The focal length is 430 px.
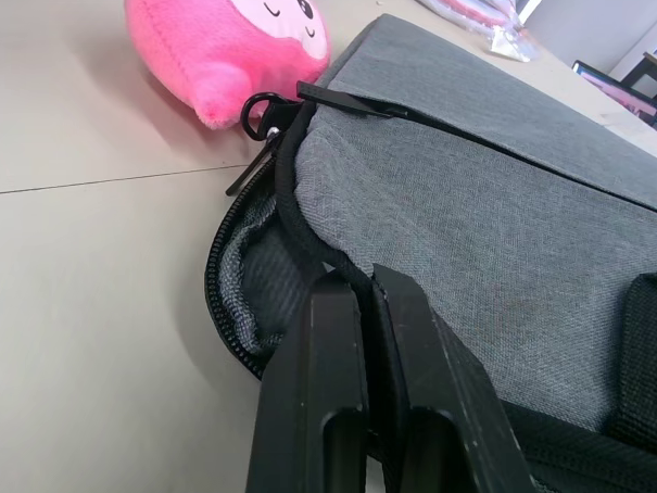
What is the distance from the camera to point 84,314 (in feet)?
0.347

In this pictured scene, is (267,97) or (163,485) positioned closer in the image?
(163,485)

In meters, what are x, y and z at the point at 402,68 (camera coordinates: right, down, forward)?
(0.034, -0.082, 0.196)

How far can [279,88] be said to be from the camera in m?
0.179

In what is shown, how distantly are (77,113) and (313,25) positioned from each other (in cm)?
10.4

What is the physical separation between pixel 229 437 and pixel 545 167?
153 mm

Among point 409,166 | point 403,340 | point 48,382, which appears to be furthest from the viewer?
point 409,166

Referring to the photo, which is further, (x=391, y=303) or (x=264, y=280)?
(x=264, y=280)

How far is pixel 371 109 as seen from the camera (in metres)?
0.158

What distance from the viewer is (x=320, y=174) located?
11.4 centimetres

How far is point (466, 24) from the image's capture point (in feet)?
1.583

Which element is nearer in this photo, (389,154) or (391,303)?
(391,303)

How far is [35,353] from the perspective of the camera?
0.096 meters

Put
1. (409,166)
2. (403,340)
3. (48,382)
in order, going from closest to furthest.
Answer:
1. (403,340)
2. (48,382)
3. (409,166)

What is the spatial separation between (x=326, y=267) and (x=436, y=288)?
0.029 meters

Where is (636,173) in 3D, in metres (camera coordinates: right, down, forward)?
(0.150, -0.036, 0.206)

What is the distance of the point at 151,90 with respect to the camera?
0.571ft

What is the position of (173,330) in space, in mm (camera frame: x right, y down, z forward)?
(-39, 21, 108)

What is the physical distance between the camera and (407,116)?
0.163 meters

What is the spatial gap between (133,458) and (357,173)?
9.1cm

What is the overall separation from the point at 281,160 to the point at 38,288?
7.2 centimetres

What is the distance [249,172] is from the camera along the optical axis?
0.151 meters
